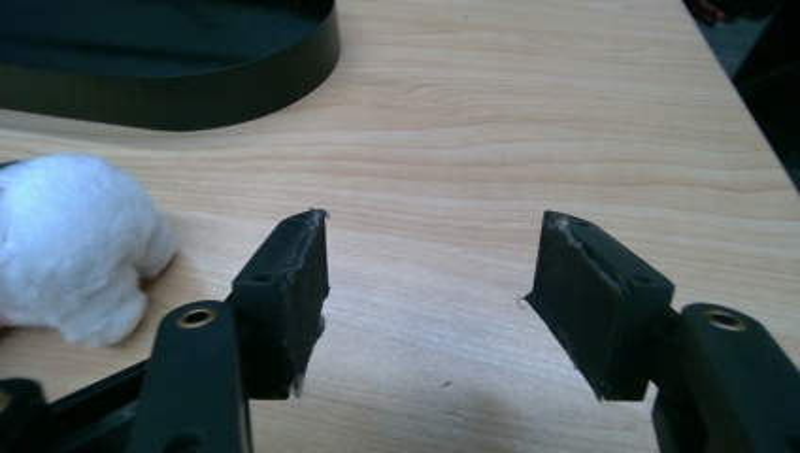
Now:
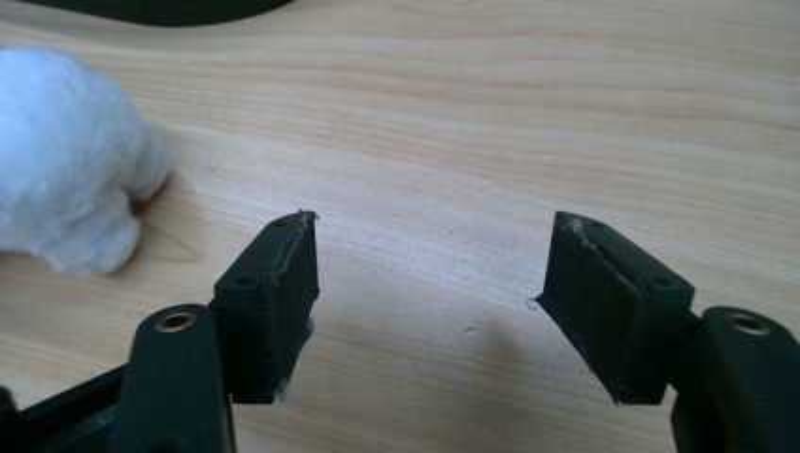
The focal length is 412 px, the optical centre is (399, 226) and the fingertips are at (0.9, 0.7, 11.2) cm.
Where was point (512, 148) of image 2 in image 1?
[481, 218]
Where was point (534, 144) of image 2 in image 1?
[501, 214]
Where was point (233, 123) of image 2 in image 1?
[233, 208]
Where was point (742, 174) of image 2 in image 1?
[691, 231]
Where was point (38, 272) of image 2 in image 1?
[50, 346]
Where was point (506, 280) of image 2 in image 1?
[480, 337]
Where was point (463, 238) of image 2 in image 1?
[439, 300]
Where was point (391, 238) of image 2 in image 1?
[372, 303]
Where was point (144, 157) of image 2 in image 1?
[154, 238]
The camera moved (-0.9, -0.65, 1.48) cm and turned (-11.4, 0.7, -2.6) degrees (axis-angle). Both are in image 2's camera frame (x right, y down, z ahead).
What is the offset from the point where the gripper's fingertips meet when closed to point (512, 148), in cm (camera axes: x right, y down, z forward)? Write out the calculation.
Match in image 1: (481, 218)
Lens distortion: small
Without the rotation = (481, 218) rotated by (11.4, -0.7, 2.6) degrees = (480, 138)
Parallax in x = 480 − 512 = -32 px
Pixels from centre = 480 − 399 = 81 px
Depth = (focal length × move right − pixels from centre × move ahead) ÷ parallax = (412 × (-0.9) − 81 × 1.48) ÷ (-32) = (-370.8 − 119.88) ÷ (-32) = -490.68 ÷ (-32) = 15.3 cm
Right of the camera = (x − centre x) × depth ÷ focal length = (512 − 399) × 15.3 ÷ 412 = 4.2 cm
Down from the camera = (y − centre y) × depth ÷ focal length = (148 − 226) × 15.3 ÷ 412 = -2.9 cm
From the fingertips = (right, down, depth) − fingertips = (4.2, -2.9, 15.3) − (0.9, 0.7, 11.2) = (3.3, -3.6, 4.1) cm
Between the fingers? no
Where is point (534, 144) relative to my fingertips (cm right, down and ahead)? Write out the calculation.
Match in image 1: (501, 214)
Lens distortion: small
Without the rotation = (501, 214) rotated by (11.4, -0.7, 2.6) degrees = (500, 135)
Parallax in x = 500 − 534 = -34 px
Pixels from centre = 500 − 399 = 101 px
Depth = (focal length × move right − pixels from centre × move ahead) ÷ parallax = (412 × (-0.9) − 101 × 1.48) ÷ (-34) = (-370.8 − 149.48) ÷ (-34) = -520.28 ÷ (-34) = 15.3 cm
Right of the camera = (x − centre x) × depth ÷ focal length = (534 − 399) × 15.3 ÷ 412 = 5.0 cm
Down from the camera = (y − centre y) × depth ÷ focal length = (144 − 226) × 15.3 ÷ 412 = -3.0 cm
From the fingertips = (right, down, depth) − fingertips = (5.0, -3.0, 15.3) − (0.9, 0.7, 11.2) = (4.1, -3.7, 4.1) cm
Between the fingers? no
